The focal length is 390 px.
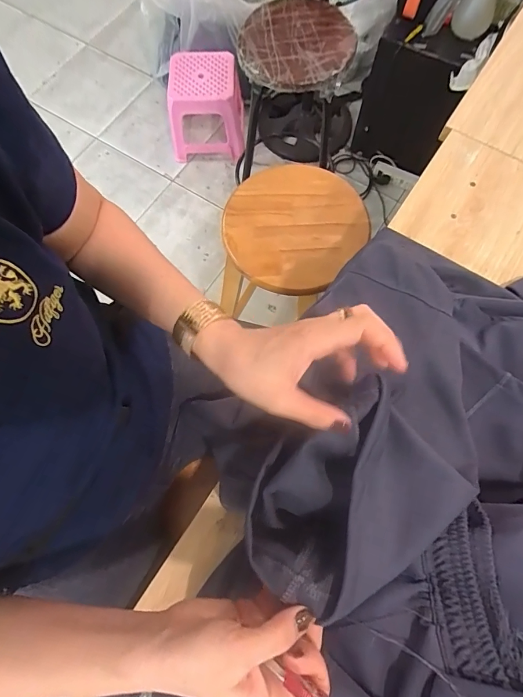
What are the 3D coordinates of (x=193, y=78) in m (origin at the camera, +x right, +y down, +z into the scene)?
(-0.233, -0.931, 1.332)

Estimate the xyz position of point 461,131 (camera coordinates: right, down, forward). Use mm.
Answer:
(309, -336, 598)

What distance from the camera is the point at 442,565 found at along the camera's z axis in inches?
11.84

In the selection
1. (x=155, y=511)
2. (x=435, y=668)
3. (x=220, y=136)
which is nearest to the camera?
(x=435, y=668)

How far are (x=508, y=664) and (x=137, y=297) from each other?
395 millimetres

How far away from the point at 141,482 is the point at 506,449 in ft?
1.275

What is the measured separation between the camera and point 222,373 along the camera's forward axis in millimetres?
306

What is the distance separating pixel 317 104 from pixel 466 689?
1.734m

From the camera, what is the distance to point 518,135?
586 millimetres

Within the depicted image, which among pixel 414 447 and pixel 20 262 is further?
pixel 414 447

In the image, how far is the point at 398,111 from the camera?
1329mm

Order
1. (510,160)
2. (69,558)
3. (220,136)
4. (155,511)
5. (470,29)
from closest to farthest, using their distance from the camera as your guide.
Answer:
(69,558) → (155,511) → (510,160) → (470,29) → (220,136)

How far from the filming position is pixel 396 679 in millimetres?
263

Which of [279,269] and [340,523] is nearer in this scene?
[340,523]

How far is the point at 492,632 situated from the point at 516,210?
20.92 inches

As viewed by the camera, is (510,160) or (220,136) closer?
(510,160)

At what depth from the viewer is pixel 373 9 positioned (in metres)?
1.453

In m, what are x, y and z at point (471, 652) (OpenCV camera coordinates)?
(0.144, 0.209, 0.265)

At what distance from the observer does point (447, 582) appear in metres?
0.294

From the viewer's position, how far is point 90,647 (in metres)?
0.256

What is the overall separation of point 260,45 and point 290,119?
2.142ft

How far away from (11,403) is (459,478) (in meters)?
0.329

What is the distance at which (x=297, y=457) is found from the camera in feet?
1.006
